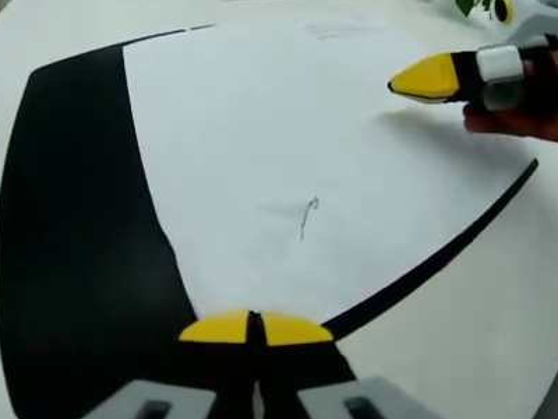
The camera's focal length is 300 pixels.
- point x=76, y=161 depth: 15.7 centimetres
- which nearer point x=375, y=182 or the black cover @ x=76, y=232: the black cover @ x=76, y=232
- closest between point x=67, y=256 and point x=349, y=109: point x=67, y=256
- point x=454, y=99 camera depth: 16.9 centimetres
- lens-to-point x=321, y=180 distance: 17.1 centimetres
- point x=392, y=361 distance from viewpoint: 12.5 centimetres
